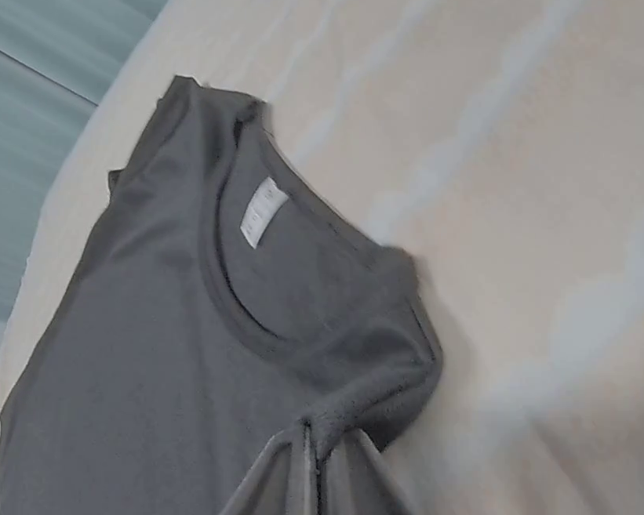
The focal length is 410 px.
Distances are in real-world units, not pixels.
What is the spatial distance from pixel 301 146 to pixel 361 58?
57 millimetres

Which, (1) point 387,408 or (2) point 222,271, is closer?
(1) point 387,408

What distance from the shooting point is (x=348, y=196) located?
171mm

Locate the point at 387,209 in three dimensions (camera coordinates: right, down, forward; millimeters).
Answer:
(25, -18, 154)

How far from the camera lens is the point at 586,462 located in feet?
0.270

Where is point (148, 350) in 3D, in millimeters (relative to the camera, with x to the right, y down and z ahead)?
(-107, 59, 239)

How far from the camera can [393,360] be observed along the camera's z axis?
4.94 inches

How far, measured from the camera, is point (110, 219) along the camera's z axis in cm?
37.2

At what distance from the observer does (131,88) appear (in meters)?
0.736

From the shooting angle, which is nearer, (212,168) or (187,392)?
(187,392)

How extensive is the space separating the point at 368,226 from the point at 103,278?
0.308 meters

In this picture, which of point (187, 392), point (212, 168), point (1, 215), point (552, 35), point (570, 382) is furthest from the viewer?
point (1, 215)

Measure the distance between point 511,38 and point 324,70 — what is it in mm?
114

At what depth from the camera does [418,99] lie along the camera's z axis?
6.33 inches

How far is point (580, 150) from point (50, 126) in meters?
1.861

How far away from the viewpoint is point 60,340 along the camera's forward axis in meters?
0.393

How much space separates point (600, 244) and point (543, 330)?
0.089 ft

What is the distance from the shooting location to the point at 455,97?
147 mm

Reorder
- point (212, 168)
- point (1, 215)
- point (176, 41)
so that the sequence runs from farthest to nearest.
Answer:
point (1, 215)
point (176, 41)
point (212, 168)

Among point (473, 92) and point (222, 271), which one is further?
point (222, 271)

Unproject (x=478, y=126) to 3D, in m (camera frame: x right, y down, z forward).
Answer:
(0.057, -0.046, 0.136)

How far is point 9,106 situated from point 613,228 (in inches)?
75.17

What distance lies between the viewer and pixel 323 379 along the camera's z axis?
0.140 meters
